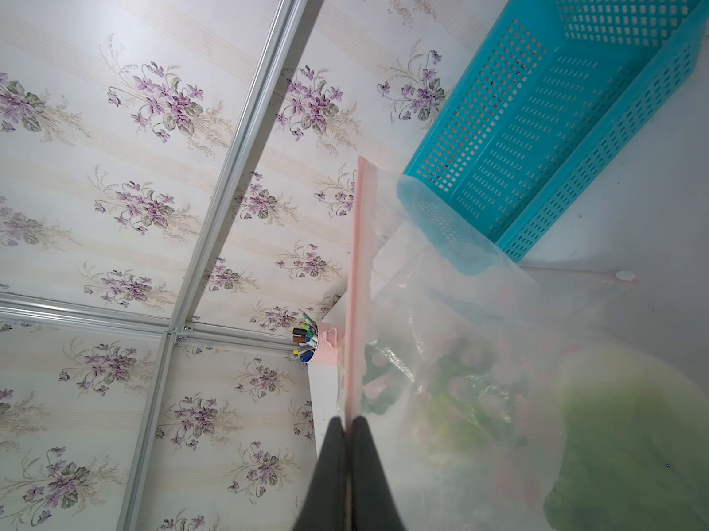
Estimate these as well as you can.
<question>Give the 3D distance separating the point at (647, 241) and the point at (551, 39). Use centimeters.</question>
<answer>32.8</answer>
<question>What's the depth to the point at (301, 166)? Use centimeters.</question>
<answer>61.9</answer>
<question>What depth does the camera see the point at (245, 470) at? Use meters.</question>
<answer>0.726</answer>
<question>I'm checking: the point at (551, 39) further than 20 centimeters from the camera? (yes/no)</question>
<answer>Yes.</answer>
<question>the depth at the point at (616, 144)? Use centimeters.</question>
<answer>35.6</answer>
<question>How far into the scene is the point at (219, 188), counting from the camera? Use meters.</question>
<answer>0.572</answer>
